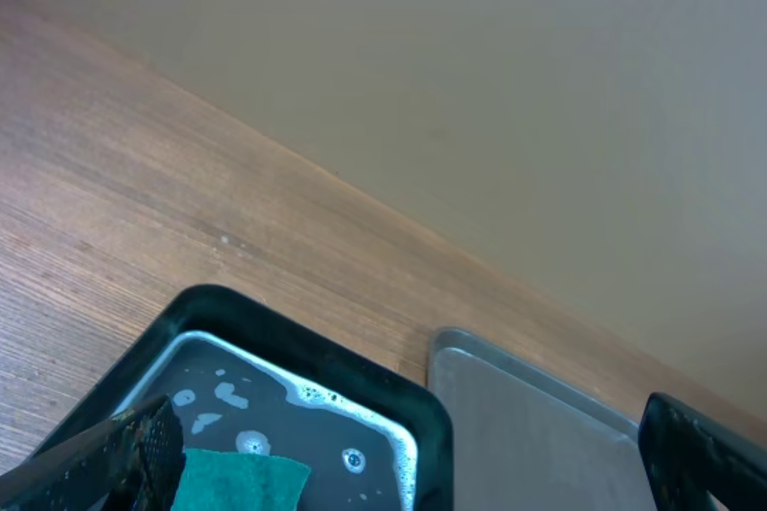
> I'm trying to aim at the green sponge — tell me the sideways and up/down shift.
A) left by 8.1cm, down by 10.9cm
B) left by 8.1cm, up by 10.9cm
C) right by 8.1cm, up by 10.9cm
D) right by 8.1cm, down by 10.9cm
A
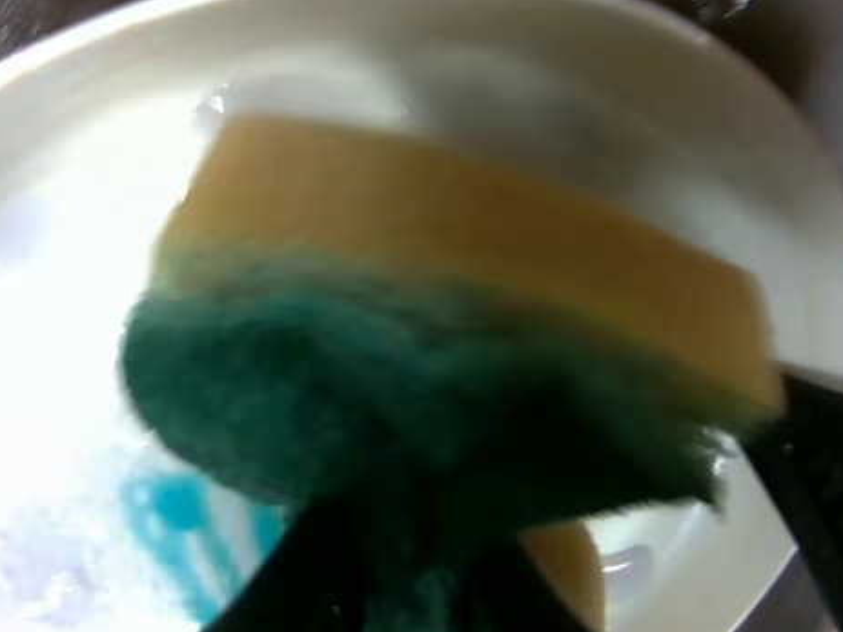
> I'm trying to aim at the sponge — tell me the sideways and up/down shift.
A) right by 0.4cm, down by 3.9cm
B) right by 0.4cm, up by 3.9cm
B
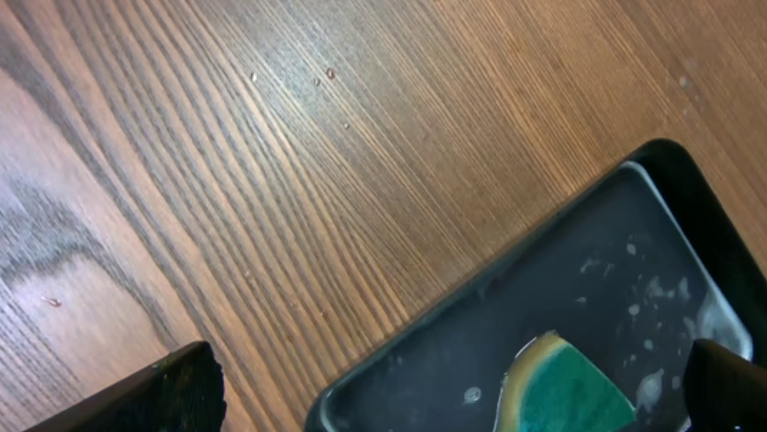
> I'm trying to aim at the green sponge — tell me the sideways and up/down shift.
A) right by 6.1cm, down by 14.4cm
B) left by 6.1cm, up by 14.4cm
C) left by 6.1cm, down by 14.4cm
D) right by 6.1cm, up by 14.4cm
A
